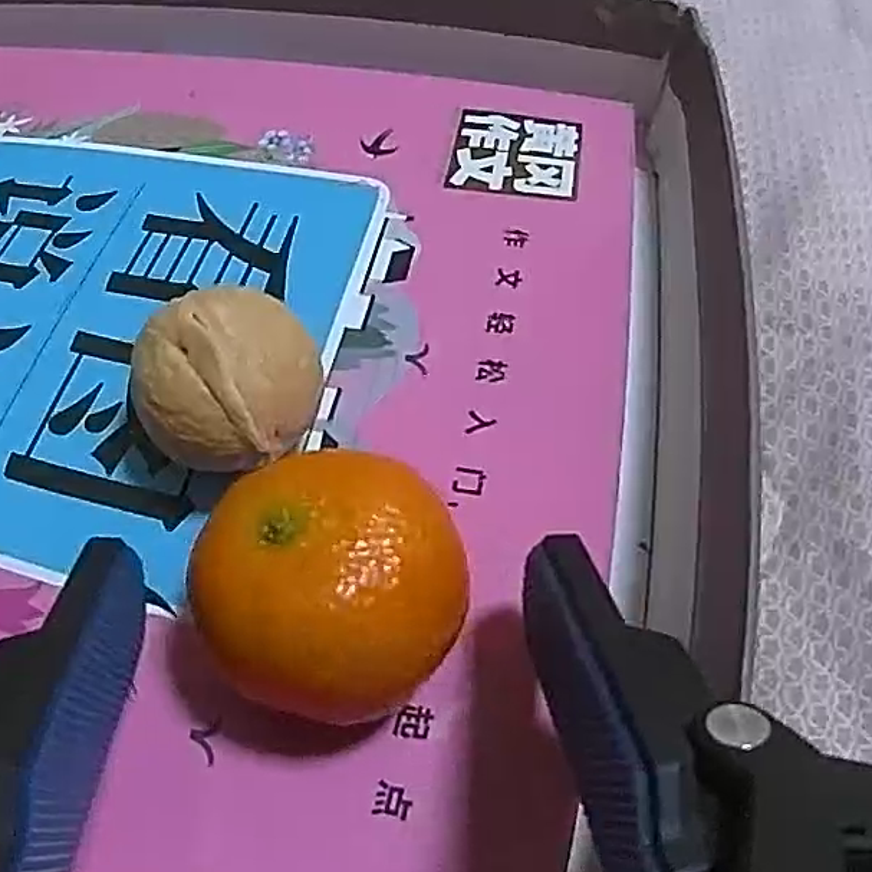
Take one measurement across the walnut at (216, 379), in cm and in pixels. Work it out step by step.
True size ≈ 3.2 cm
Edges: (130, 379), (323, 379)
Size in the image = 323 - 130 = 193 px
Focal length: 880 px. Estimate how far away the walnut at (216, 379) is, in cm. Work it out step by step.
Distance from the camera = focal length · true size / size in the image = 880 · 3.2 / 193 = 14.6 cm
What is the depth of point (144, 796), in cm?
11.7
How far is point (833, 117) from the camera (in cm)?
22.4
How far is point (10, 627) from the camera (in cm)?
13.6
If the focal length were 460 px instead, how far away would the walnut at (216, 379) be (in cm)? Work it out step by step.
Distance from the camera = focal length · true size / size in the image = 460 · 3.2 / 193 = 7.6 cm
